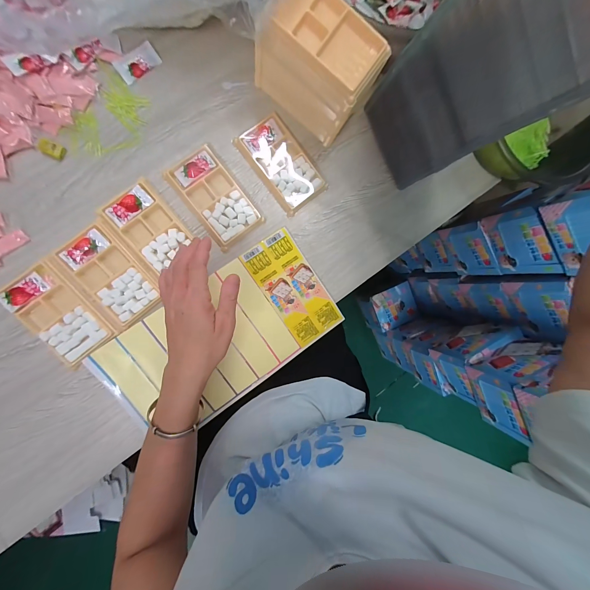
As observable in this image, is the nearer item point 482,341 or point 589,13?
point 589,13

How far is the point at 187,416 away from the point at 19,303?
0.272m

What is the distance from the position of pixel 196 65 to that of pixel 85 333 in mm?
407

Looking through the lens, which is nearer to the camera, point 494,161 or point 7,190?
point 7,190

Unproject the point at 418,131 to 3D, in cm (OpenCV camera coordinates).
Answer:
(16.3, -21.5, 34.9)

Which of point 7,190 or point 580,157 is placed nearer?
point 7,190

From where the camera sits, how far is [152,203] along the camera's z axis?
0.368m

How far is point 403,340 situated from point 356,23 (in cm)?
79.0

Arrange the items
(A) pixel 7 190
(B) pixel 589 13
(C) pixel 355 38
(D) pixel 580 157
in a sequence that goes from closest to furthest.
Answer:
(B) pixel 589 13 → (C) pixel 355 38 → (A) pixel 7 190 → (D) pixel 580 157

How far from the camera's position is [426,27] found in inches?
11.05

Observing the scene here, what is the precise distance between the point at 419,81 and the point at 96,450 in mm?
644

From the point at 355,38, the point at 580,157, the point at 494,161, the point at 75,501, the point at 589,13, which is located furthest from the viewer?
the point at 75,501

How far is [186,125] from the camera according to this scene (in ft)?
1.255

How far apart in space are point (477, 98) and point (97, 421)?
0.608 metres

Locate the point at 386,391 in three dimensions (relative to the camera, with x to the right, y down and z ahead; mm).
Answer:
(410, 431, 1177)

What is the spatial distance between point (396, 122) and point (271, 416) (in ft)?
1.483

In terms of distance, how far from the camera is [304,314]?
41.4cm

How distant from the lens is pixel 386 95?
14.49 inches

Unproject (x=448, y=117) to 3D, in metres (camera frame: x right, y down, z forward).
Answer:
(0.177, -0.205, 0.305)

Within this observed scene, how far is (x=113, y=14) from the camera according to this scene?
24.0cm

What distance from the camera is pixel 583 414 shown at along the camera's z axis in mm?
188

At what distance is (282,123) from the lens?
395 millimetres

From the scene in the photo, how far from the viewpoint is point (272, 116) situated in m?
0.391
